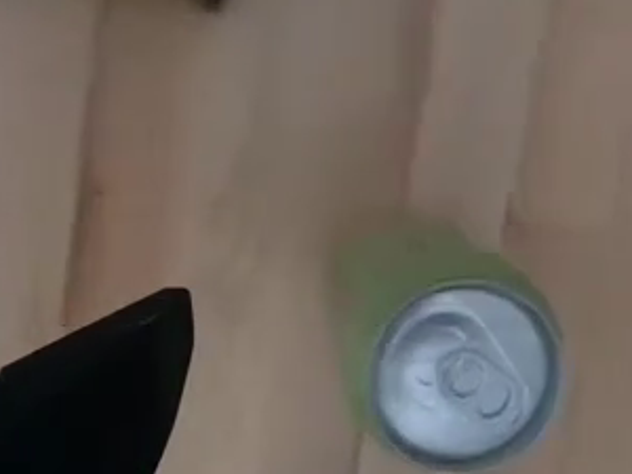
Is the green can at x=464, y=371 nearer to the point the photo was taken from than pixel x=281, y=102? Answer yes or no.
Yes

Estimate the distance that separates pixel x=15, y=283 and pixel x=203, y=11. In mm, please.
About 139 mm.

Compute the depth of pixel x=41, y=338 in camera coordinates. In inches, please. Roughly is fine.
The depth is 12 in.

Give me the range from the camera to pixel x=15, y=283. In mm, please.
Pixel x=15, y=283 sits about 299 mm away.

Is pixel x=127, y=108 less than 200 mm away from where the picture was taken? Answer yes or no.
No

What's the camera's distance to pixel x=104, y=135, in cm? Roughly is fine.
Depth: 29 cm.

